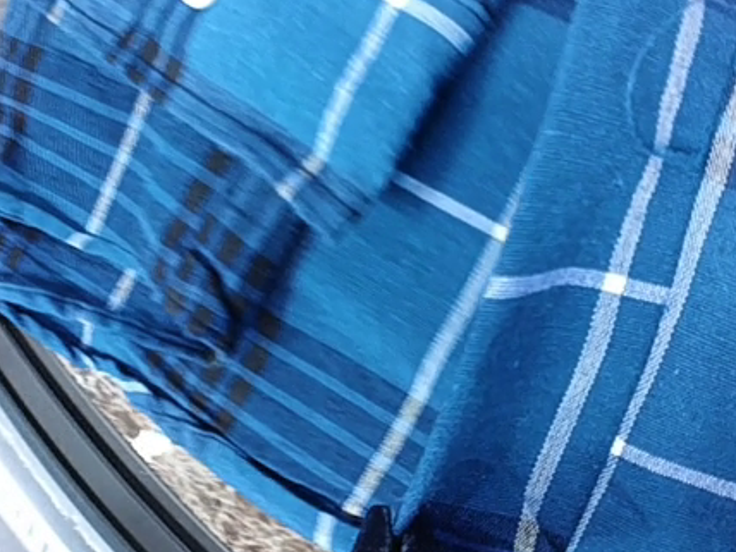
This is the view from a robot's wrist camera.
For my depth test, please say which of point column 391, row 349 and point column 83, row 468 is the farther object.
point column 83, row 468
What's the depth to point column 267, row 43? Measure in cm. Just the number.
11.6
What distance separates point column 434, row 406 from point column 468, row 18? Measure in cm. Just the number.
8.2
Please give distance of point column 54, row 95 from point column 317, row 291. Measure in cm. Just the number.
9.7
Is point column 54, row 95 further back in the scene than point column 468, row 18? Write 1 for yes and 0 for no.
1
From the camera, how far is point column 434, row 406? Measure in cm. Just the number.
12.9
